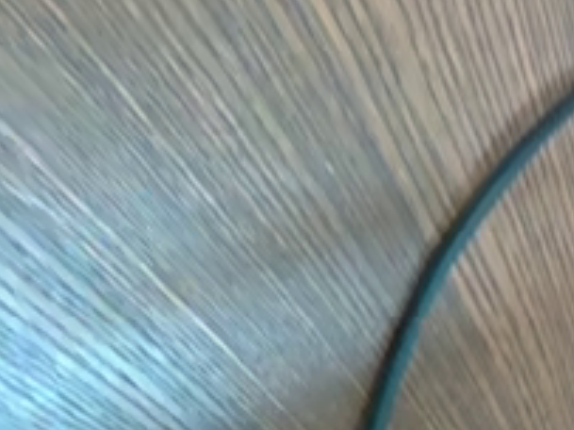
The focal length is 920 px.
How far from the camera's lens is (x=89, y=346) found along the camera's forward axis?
0.133m

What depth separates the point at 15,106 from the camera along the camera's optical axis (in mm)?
110

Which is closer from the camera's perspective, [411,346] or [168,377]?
[168,377]

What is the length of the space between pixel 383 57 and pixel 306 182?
0.97 inches

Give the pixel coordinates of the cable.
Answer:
(397, 383)

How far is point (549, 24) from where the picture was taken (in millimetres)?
204

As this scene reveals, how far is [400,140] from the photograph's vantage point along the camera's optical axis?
17.7 centimetres

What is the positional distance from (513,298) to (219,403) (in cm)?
9.8

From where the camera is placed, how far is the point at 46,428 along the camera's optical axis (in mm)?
132

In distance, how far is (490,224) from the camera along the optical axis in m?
0.215

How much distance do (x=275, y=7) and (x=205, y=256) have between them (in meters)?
0.039

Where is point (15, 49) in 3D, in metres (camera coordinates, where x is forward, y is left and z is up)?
(0.108, 0.032, 0.020)

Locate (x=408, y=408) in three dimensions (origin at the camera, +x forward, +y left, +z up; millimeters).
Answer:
(217, -26, -44)

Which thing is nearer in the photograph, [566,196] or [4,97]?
[4,97]

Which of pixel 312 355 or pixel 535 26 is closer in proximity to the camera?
pixel 312 355

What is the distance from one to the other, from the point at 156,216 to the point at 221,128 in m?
0.016

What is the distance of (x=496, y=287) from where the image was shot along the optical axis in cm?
22.8

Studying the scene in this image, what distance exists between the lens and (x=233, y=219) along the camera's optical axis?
0.149m
